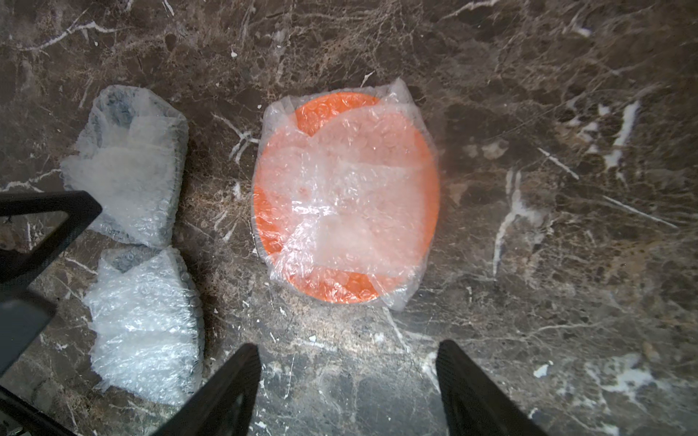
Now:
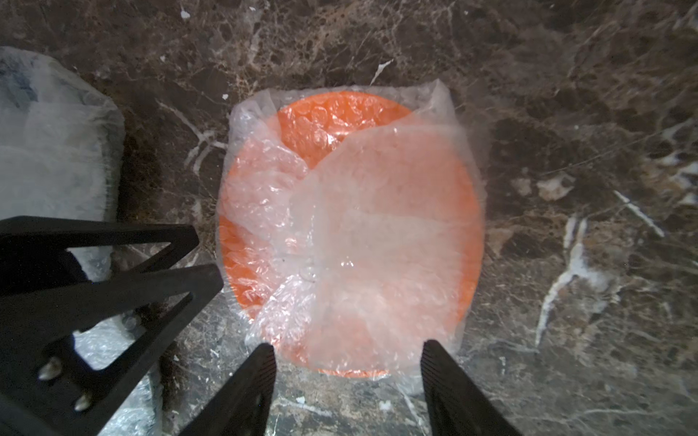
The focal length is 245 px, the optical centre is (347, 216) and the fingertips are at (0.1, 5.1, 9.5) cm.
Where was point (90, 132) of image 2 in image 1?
[168, 135]
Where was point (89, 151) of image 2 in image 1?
[167, 148]
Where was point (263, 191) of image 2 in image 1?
[284, 160]
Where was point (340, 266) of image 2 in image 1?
[336, 205]
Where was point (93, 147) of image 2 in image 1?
[169, 145]
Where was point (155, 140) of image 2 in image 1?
[209, 141]
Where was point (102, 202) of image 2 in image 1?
[172, 185]
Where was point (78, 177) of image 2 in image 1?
[158, 167]
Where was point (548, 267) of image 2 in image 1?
[496, 210]
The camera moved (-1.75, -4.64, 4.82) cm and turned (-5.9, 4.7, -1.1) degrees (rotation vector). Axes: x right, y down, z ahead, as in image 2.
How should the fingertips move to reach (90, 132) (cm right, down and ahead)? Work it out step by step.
Same point in image 1: (168, 135)
Lens distortion: small
Corrected for the turn = (168, 135) rotated by (5.9, -4.7, 1.1) degrees = (128, 95)
Shift in x = 128 - 90 = 38 px
Pixels from centre = 128 - 347 = -219 px
Depth = (focal length * move right - pixels from centre * move ahead) / shift = (245 * (-1.75) - (-219) * 4.82) / 38 = (-428.75 - (-1055.58)) / 38 = 626.83 / 38 = 16.5 cm
Right of the camera ≈ -17.4 cm
Down from the camera ≈ -5.3 cm
Offset = (right, down, depth) - fingertips = (-17.4, -5.3, 16.5) - (0.1, 5.1, 9.5) = (-17.5, -10.4, 7.0) cm
Between the fingers? no
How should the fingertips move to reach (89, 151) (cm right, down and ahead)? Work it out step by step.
Same point in image 1: (167, 148)
Lens distortion: small
Corrected for the turn = (167, 148) rotated by (5.9, -4.7, 1.1) degrees = (128, 110)
Shift in y = 110 - 151 = -41 px
Pixels from centre = 110 - 216 = -106 px
Depth = (focal length * move down - pixels from centre * move ahead) / shift = (245 * (-4.64) - (-106) * 4.82) / (-41) = (-1136.8 - (-510.92)) / (-41) = -625.88 / (-41) = 15.3 cm
Right of the camera ≈ -16.2 cm
Down from the camera ≈ -3.8 cm
Offset = (right, down, depth) - fingertips = (-16.2, -3.8, 15.3) - (0.1, 5.1, 9.5) = (-16.3, -8.9, 5.8) cm
Between the fingers? no
